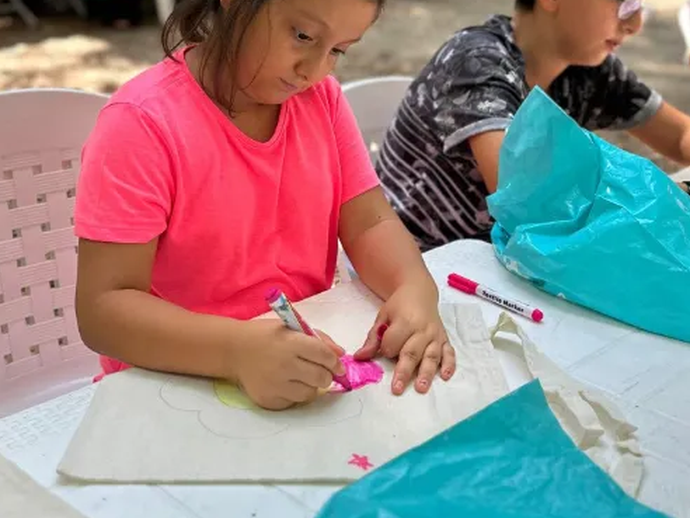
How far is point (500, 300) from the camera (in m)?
1.41
